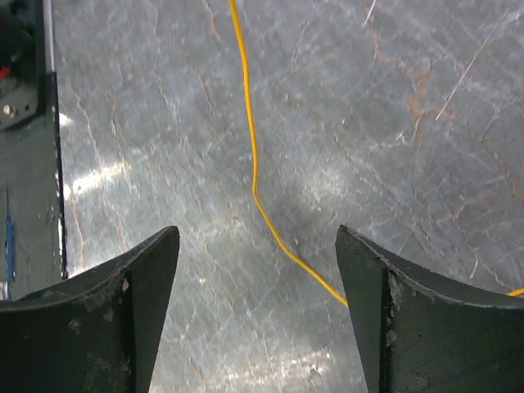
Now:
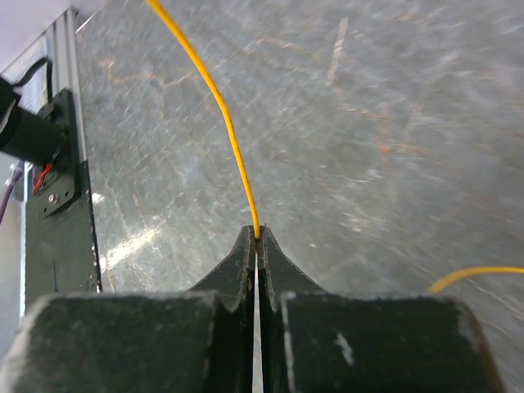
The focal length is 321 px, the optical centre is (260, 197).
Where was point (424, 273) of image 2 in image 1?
[440, 257]
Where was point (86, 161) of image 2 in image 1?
[54, 73]
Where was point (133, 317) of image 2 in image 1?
on the gripper
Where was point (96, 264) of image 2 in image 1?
[59, 194]
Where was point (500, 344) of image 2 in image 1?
hidden
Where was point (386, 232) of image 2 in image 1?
[404, 206]
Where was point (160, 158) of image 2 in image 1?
[148, 82]
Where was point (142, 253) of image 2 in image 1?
[116, 189]
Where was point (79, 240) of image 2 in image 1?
[40, 164]
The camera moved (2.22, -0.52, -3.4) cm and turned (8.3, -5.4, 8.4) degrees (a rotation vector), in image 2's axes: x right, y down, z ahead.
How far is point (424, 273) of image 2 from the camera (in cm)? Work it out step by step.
Same point in image 1: (440, 257)
Lens distortion: small
With the camera's turn undone = (440, 257) rotated by (-8.3, 5.4, -8.4) degrees = (500, 280)
Parallax in x = 500 - 424 = 76 px
Pixels from centre = 500 - 260 = 240 px
Depth = (focal length * move right - pixels from centre * move ahead) / parallax = (321 * 2.22 - 240 * (-3.4)) / 76 = (712.62 - (-816)) / 76 = 1528.62 / 76 = 20.1 cm
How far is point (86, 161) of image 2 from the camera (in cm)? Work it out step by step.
Same point in image 1: (54, 73)
Lens distortion: small
With the camera's turn undone = (54, 73) rotated by (-8.3, 5.4, -8.4) degrees = (90, 155)
Parallax in y = 155 - 161 = -6 px, too small to triangulate
Depth by eye: about 40.4 cm
